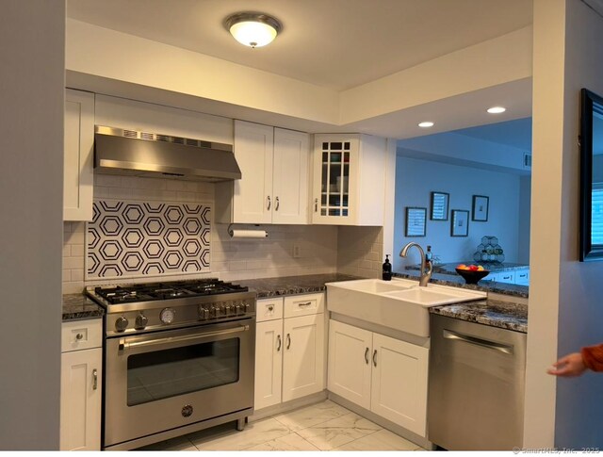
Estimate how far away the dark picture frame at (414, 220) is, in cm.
529.7
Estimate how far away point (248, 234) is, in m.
3.36
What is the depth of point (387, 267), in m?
3.64
